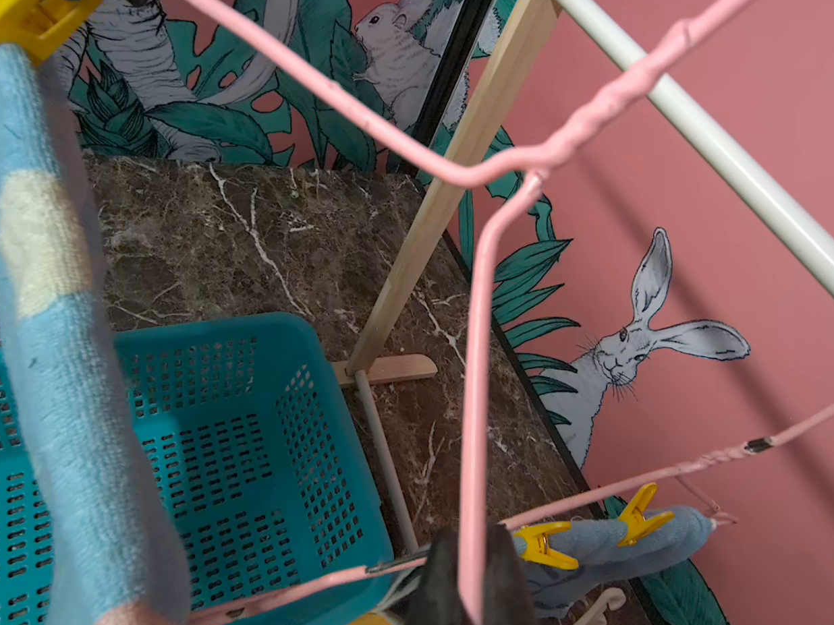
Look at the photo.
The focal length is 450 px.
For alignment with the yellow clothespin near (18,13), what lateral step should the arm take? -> 0.149 metres left.
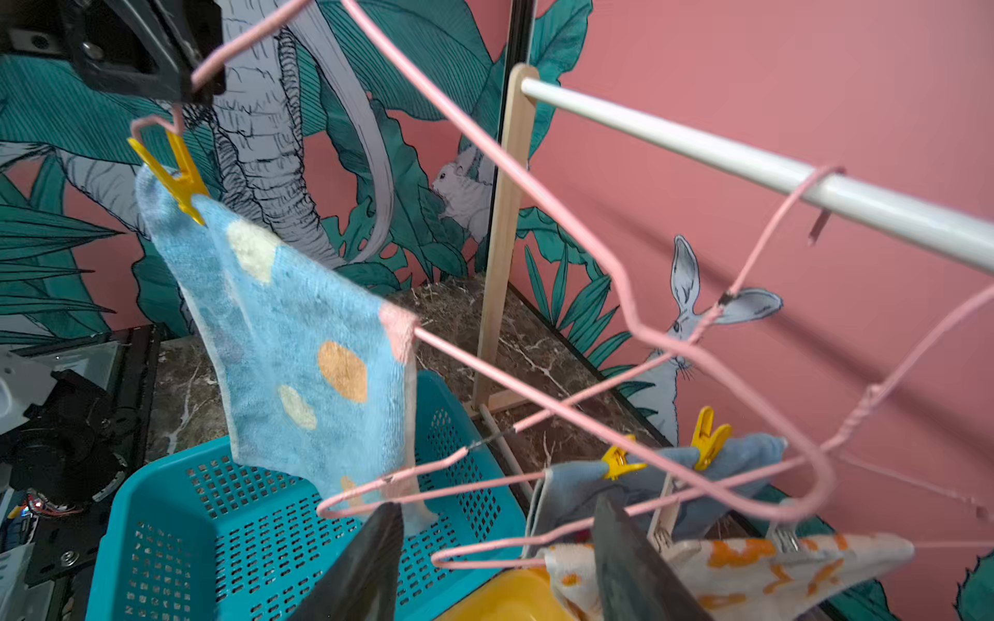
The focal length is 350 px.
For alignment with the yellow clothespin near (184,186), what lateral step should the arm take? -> 0.199 metres left.
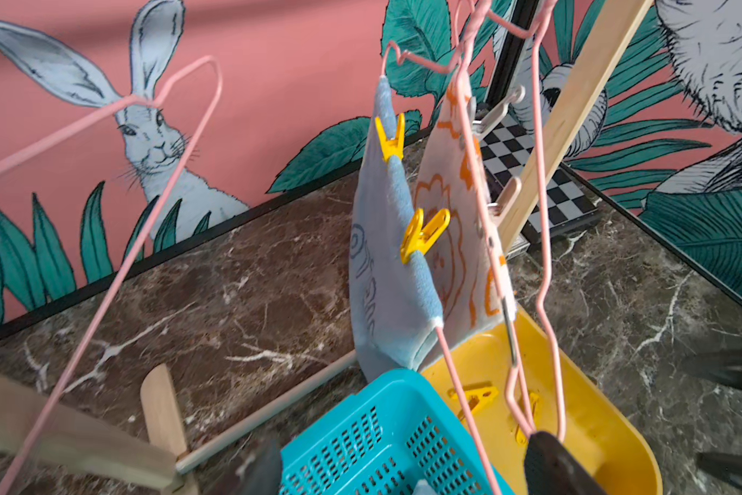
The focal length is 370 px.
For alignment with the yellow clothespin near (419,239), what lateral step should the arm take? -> 0.016 metres right.
